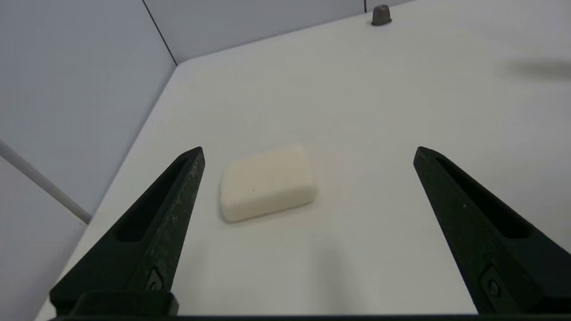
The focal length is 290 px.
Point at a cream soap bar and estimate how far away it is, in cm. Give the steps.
Location: (267, 183)
Opposite edges: (219, 194), (312, 171)
Span in pixels = sqrt((312 - 219)^2 + (194 - 171)^2) = 96 px
Physical span ≈ 8.5 cm
Distance = focal length * physical span / span in pixels = 290 * 8.5 / 96 = 25.7 cm
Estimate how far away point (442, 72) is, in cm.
35.0
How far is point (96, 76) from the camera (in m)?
0.378
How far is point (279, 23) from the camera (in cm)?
57.9
